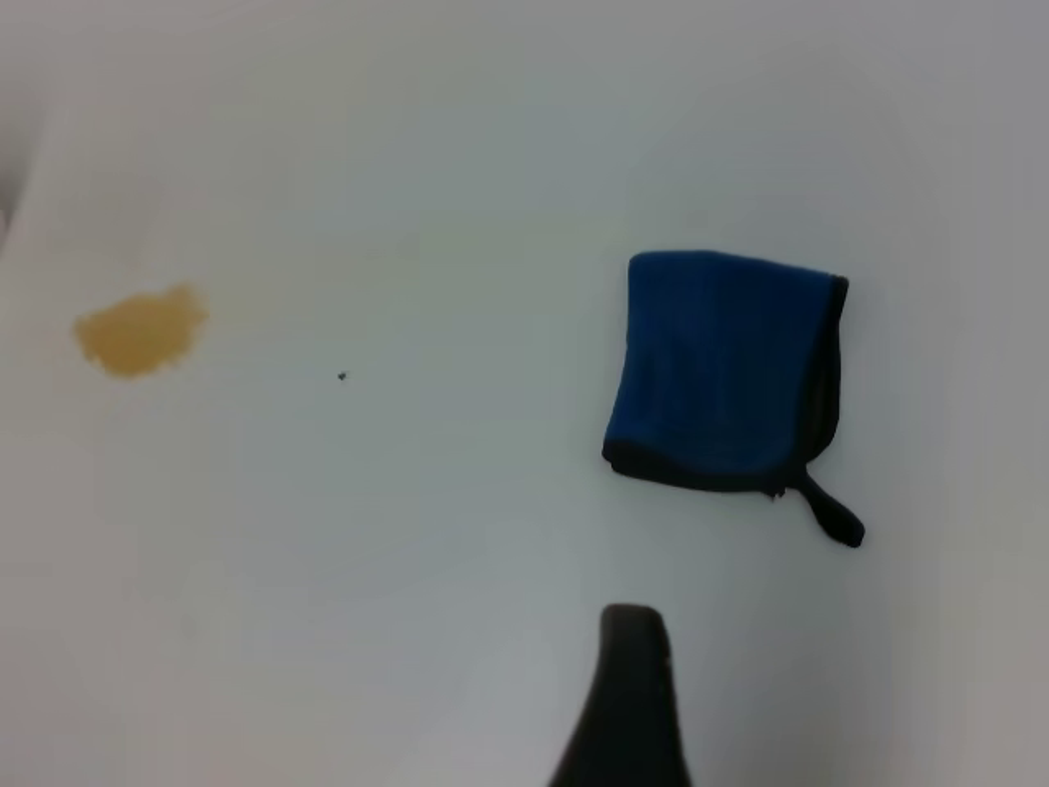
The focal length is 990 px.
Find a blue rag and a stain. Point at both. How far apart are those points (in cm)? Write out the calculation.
Blue rag: pixel (726, 402), depth ≈ 48.6 cm
Stain: pixel (148, 332), depth ≈ 53.5 cm
Difference in the image plane ≈ 30.1 cm
Depth difference = 53.5 - 48.6 = 4.9 cm
Total distance = √(difference in the image plane² + depth difference²) = √(30.1² + 4.9²) = 30.5 cm
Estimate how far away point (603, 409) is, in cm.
50.3
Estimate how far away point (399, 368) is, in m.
0.518
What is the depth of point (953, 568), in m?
0.466
